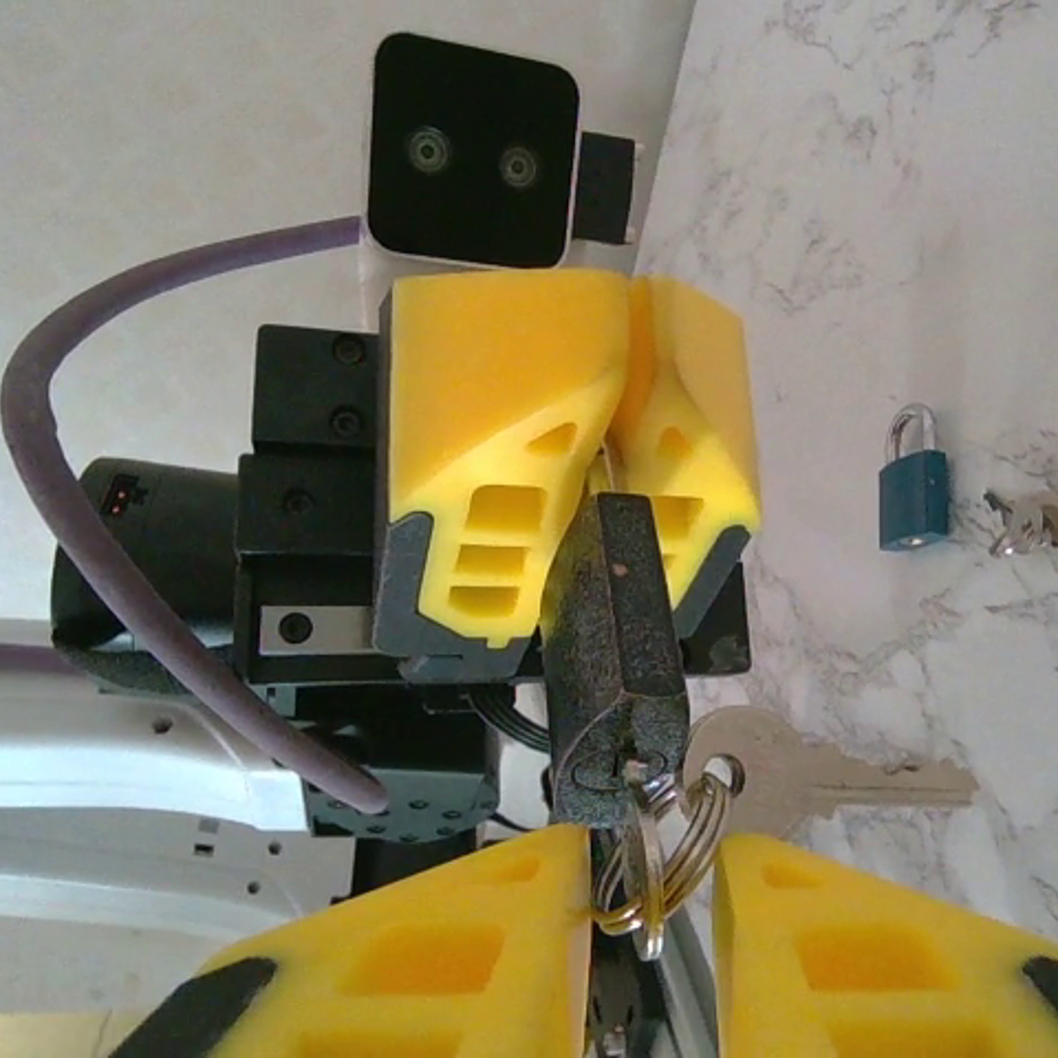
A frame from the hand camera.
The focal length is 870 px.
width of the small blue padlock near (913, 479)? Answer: 0.021 m
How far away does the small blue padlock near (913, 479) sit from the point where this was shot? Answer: 0.247 m
